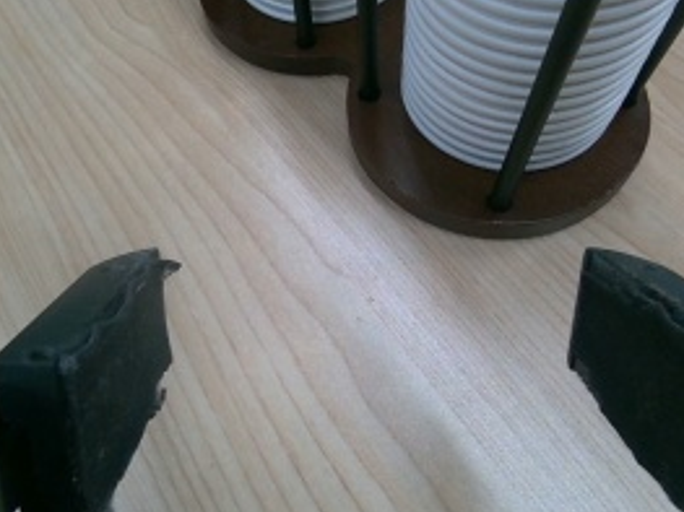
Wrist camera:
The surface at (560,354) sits 18 cm from the camera.
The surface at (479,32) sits 15 cm from the camera.
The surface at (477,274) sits 19 cm from the camera.
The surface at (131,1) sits 26 cm from the camera.
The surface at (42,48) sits 25 cm from the camera.
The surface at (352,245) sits 20 cm from the camera.
